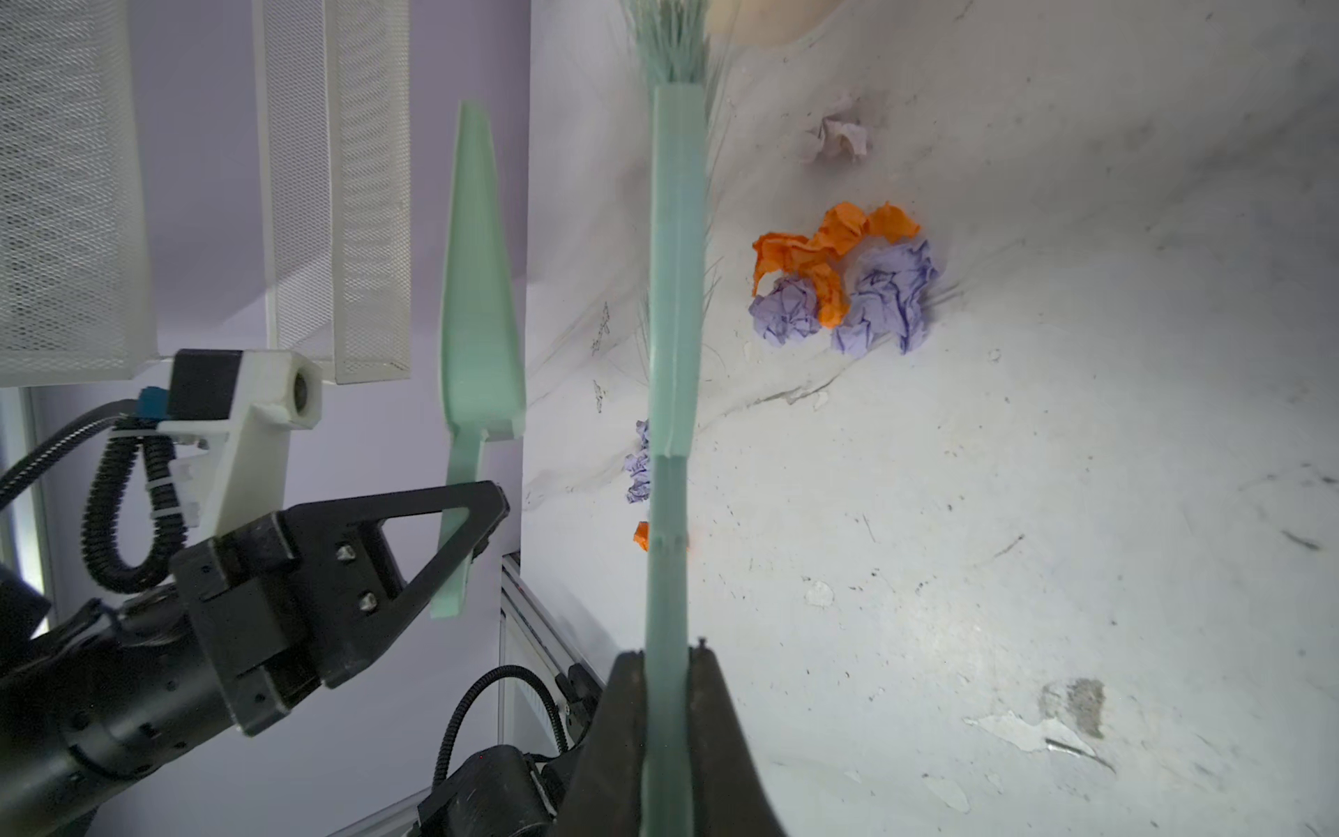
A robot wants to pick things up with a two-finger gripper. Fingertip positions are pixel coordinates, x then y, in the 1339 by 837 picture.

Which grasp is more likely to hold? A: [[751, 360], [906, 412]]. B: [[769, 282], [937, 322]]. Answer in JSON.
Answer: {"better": "B", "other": "misses"}

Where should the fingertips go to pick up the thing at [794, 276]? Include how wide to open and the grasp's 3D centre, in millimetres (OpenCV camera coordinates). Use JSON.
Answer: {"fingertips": [[768, 286], [947, 276]], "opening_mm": 90, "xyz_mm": [85, -54, 220]}

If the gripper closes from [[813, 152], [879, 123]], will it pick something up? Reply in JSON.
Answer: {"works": false, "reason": "slips"}

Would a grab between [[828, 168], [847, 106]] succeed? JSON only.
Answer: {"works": true}

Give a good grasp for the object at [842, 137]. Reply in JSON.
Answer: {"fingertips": [[828, 178], [861, 96]]}

